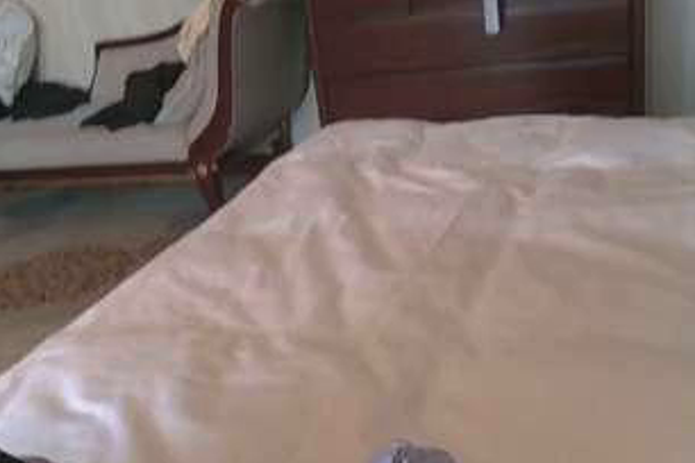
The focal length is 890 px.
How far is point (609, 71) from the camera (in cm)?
293.7
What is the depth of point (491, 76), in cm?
306.9
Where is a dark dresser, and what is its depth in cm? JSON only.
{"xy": [403, 48], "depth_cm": 312.1}
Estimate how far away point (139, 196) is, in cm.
401.4
